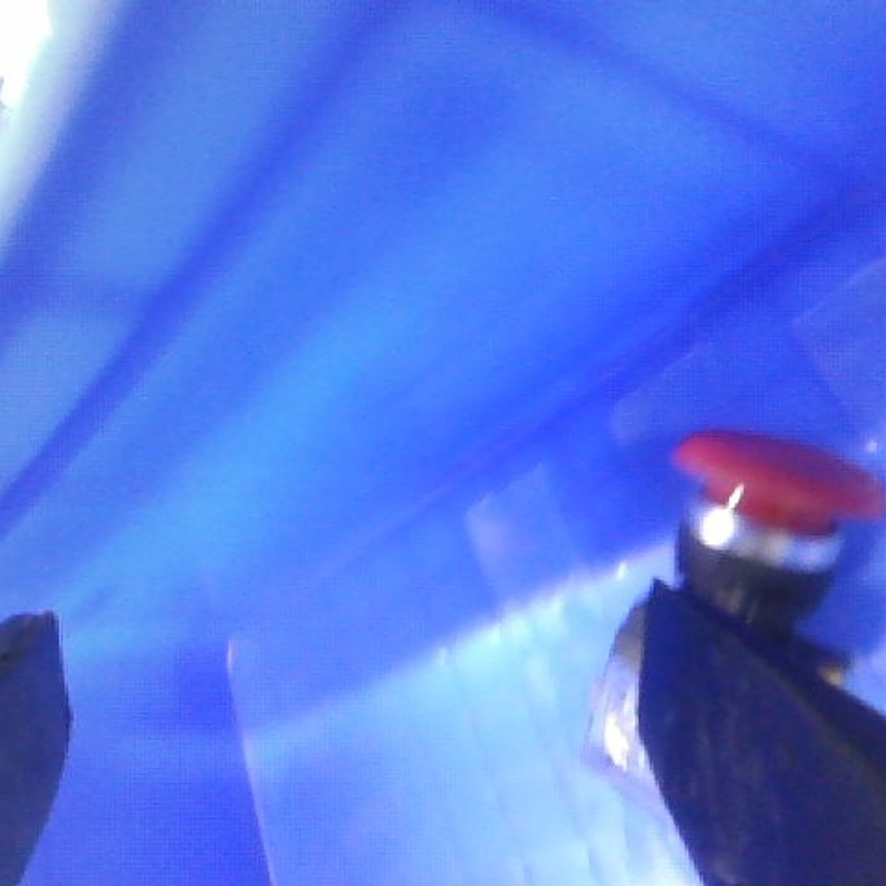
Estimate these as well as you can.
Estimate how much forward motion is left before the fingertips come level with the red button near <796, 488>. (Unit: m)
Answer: 0.058 meters
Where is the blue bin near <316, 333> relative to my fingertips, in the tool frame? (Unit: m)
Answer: Left: 0.007 meters, up: 0.023 meters and forward: 0.080 meters
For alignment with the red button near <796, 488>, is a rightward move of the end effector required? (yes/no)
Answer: Yes
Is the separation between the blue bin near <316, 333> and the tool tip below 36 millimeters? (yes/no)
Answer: No
